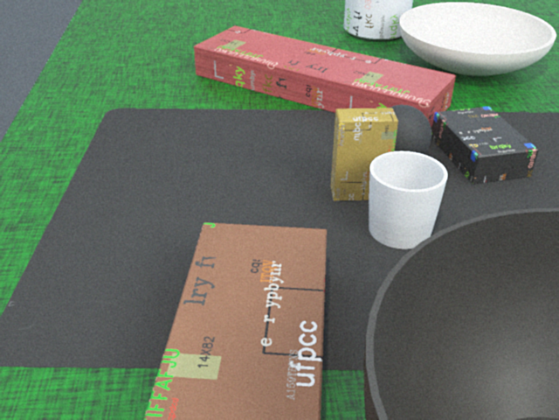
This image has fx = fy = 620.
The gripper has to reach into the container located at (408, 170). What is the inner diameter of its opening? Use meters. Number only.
0.039
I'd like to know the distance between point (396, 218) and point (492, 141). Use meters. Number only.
0.115
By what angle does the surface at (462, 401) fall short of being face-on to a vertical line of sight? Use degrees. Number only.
45
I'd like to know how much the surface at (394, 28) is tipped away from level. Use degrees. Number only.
90
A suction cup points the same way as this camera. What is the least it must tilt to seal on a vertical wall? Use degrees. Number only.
35
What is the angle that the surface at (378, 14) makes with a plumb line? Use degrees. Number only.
0
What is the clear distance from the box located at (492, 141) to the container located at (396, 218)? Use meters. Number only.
0.053
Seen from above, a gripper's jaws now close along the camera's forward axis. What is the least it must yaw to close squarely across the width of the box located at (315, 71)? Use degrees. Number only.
32
